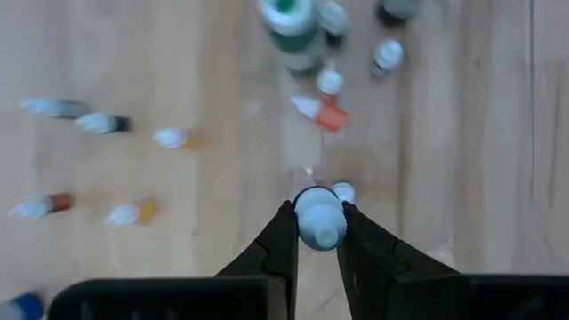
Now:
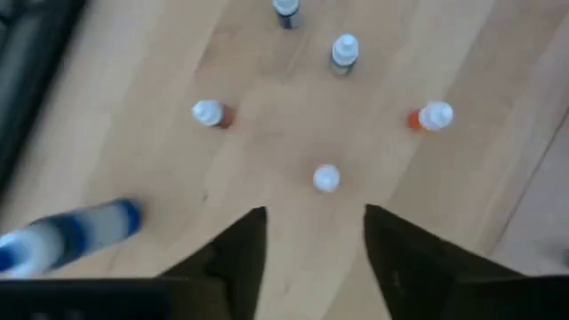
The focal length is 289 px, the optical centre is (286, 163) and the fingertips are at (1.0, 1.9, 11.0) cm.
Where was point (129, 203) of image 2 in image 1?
[28, 295]
